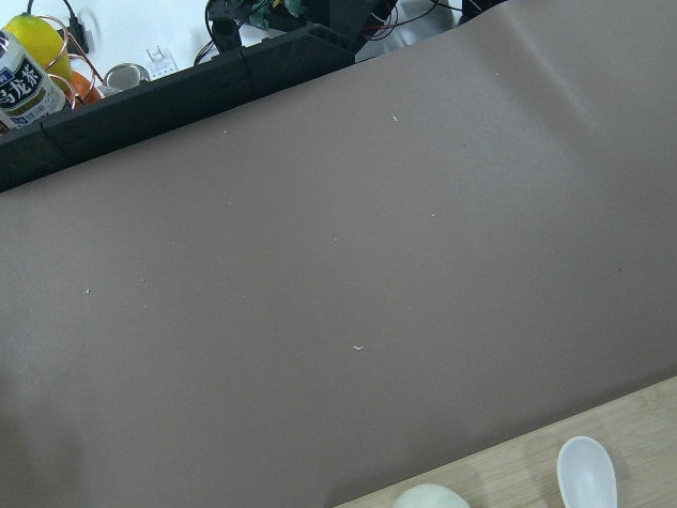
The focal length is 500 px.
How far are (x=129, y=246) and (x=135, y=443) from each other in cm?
16.4

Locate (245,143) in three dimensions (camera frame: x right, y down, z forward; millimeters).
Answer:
(-87, -103, 469)

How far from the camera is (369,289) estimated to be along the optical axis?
1.333 ft

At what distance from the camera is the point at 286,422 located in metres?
0.370

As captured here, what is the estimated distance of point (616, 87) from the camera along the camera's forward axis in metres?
0.467

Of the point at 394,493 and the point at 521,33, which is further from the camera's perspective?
the point at 521,33

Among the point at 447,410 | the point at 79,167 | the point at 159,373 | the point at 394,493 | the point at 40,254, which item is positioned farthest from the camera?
the point at 79,167

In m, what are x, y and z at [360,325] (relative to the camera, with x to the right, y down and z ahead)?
(0.018, 0.057, 0.395)

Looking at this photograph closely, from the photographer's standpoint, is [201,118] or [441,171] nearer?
[441,171]

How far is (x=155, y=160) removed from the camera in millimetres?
468

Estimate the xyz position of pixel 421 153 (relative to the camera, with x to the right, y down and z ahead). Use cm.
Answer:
(7.6, -9.1, 45.2)

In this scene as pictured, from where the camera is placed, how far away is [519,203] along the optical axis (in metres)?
0.427

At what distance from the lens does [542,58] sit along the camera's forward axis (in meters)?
0.485

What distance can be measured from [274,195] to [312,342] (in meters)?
0.139

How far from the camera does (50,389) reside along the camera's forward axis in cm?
39.1

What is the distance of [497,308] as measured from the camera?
0.393 metres

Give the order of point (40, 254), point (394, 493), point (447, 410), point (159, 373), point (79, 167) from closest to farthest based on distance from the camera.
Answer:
point (394, 493), point (447, 410), point (159, 373), point (40, 254), point (79, 167)

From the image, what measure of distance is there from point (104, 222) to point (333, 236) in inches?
8.12

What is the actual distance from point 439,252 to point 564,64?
0.775 ft

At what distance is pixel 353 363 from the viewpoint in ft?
1.259

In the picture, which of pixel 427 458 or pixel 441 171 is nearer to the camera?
pixel 427 458

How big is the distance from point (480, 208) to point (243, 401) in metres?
0.252

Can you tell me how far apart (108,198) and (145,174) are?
0.129 feet
